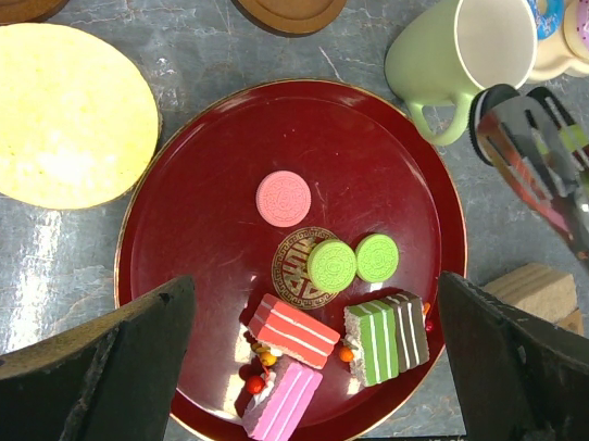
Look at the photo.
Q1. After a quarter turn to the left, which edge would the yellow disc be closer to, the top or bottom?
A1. Bottom

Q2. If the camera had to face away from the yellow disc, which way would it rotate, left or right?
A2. Right

